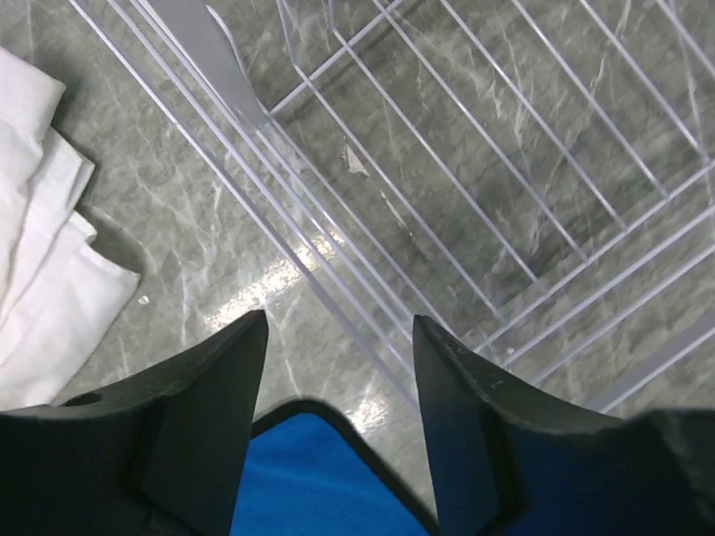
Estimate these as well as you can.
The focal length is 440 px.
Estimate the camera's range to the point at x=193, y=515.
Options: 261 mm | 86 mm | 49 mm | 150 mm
86 mm

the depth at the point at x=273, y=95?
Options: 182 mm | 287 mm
287 mm

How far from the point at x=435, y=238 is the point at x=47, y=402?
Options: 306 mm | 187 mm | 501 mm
306 mm

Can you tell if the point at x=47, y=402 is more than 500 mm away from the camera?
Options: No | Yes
No

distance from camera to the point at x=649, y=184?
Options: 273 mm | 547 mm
273 mm

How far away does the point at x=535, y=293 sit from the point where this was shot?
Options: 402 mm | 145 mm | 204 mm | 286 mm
286 mm

